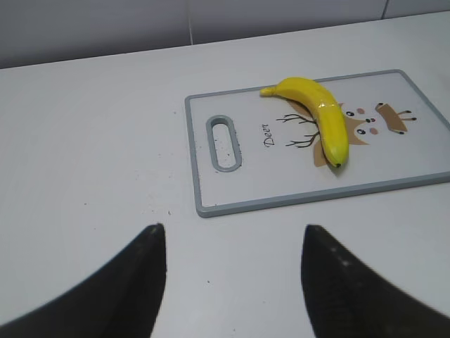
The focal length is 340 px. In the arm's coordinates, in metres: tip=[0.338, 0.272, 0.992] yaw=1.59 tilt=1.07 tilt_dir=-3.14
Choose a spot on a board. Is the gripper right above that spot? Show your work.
Board: at (247, 182)
Going straight down, the gripper lands: below the image
Offset right in the image: about 0.029 m
Offset up in the image: about 0.209 m
Image right, in the arm's axes = (cos(yaw), sin(yaw)) = (cos(1.59), sin(1.59)) = (-0.019, 1.000)
Image up, in the arm's axes = (-sin(yaw), cos(yaw)) = (-1.000, -0.019)
Move = offset right * image right + offset up * image up = 0.029 * (-0.019, 1.000) + 0.209 * (-1.000, -0.019) = (-0.210, 0.025) m
New position = tip + move = (0.338, 0.272) + (-0.210, 0.025) = (0.128, 0.297) m
Length of the move = sqrt((-0.210)^2 + 0.025^2) = 0.211 m
Lined up (within 0.02 m)? 0.211 >= 0.02, so no
